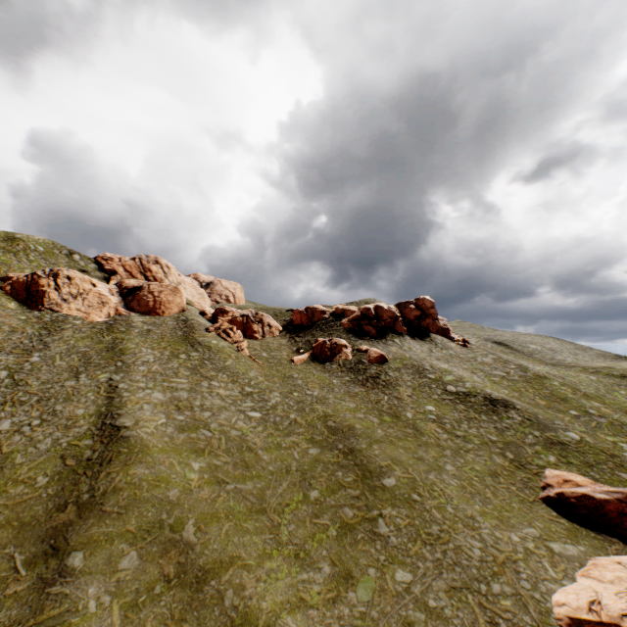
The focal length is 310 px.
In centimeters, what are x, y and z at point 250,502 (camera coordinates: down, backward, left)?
(1367, -2272, 458)

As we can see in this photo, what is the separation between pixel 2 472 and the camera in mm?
21891

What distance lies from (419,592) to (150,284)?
180 ft

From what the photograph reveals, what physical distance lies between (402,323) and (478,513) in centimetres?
3573

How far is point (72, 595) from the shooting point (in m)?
15.7

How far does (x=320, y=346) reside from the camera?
50844 millimetres

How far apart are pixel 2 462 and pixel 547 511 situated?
41307 millimetres

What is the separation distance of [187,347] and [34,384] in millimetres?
15847

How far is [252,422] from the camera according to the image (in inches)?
1270

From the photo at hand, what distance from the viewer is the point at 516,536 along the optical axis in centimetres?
2192

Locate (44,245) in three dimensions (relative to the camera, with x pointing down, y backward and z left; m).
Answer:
(-13.78, -63.44, 54.42)

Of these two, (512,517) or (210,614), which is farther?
(512,517)

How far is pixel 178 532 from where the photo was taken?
768 inches

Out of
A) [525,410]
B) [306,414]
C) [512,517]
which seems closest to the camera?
[512,517]

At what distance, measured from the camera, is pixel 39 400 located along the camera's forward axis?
29047mm

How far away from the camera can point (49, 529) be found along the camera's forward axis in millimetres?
18547

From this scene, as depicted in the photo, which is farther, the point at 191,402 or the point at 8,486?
the point at 191,402

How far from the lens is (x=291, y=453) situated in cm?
2858

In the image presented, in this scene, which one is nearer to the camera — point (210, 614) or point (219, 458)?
point (210, 614)

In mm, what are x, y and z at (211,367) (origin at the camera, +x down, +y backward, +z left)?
(6916, -39875, 13022)

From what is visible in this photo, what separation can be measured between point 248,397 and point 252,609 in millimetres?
21597

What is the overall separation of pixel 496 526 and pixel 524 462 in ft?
34.6

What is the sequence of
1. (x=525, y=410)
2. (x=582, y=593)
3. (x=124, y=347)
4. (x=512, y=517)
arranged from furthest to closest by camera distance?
(x=124, y=347) → (x=525, y=410) → (x=512, y=517) → (x=582, y=593)
